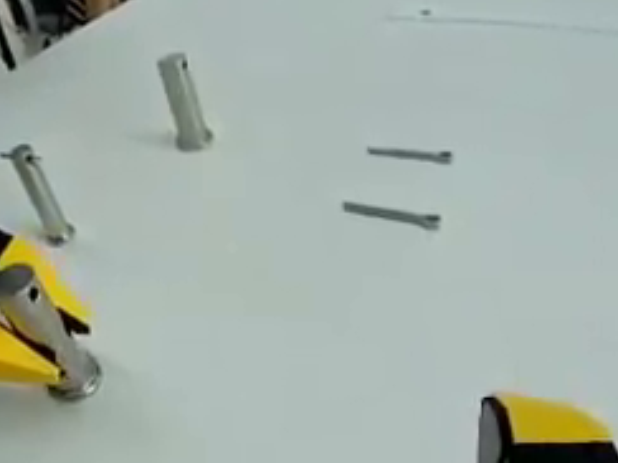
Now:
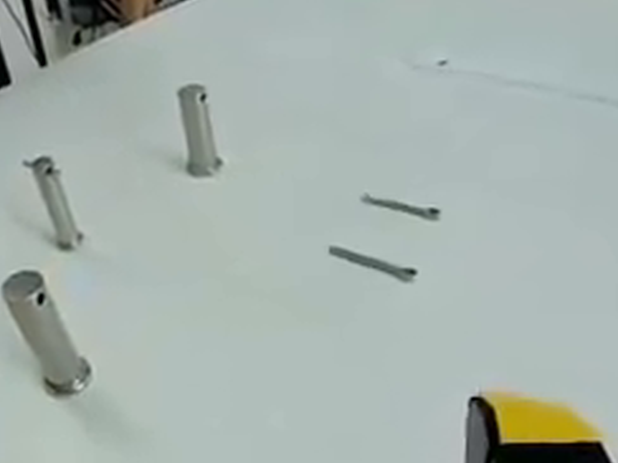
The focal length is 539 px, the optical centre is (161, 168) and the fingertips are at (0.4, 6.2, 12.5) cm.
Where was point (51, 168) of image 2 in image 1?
[31, 155]
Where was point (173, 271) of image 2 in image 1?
[174, 251]
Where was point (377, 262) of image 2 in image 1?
[395, 213]
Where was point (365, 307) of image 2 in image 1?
[382, 267]
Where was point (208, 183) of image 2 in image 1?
[201, 156]
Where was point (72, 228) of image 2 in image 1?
[60, 221]
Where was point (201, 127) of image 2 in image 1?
[187, 99]
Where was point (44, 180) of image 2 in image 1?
[25, 170]
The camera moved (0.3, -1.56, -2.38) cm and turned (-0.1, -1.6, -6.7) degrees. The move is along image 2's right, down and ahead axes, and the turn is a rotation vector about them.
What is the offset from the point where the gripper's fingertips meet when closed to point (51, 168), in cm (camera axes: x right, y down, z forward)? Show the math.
Same point in image 1: (31, 155)
Lens distortion: small
Corrected for the turn = (31, 155) rotated by (0.1, 1.6, 6.7) degrees = (49, 140)
Parallax in y = 140 - 168 = -28 px
Pixels from centre = 140 - 168 = -28 px
Depth = (focal length * move down - pixels from centre * move ahead) / parallax = (539 * (-1.56) - (-28) * (-2.38)) / (-28) = (-840.84 - 66.64) / (-28) = -907.48 / (-28) = 32.4 cm
Right of the camera = (x - centre x) * depth / focal length = (51 - 161) * 32.4 / 539 = -6.6 cm
Down from the camera = (y - centre y) * depth / focal length = (168 - 168) * 32.4 / 539 = 0.0 cm
From the fingertips = (right, down, depth) - fingertips = (-6.6, 0.0, 32.4) - (0.4, 6.2, 12.5) = (-7.0, -6.2, 19.9) cm
Between the fingers? no
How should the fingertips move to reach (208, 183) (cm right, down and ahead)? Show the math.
Same point in image 1: (201, 156)
Lens distortion: small
Corrected for the turn = (201, 156) rotated by (0.1, 1.6, 6.7) degrees = (217, 161)
Parallax in y = 161 - 183 = -22 px
Pixels from centre = 161 - 168 = -7 px
Depth = (focal length * move down - pixels from centre * move ahead) / parallax = (539 * (-1.56) - (-7) * (-2.38)) / (-22) = (-840.84 - 16.66) / (-22) = -857.5 / (-22) = 39.0 cm
Right of the camera = (x - centre x) * depth / focal length = (208 - 161) * 39.0 / 539 = 3.4 cm
Down from the camera = (y - centre y) * depth / focal length = (183 - 168) * 39.0 / 539 = 1.1 cm
From the fingertips = (right, down, depth) - fingertips = (3.4, 1.1, 39.0) - (0.4, 6.2, 12.5) = (3.0, -5.1, 26.5) cm
Between the fingers? no
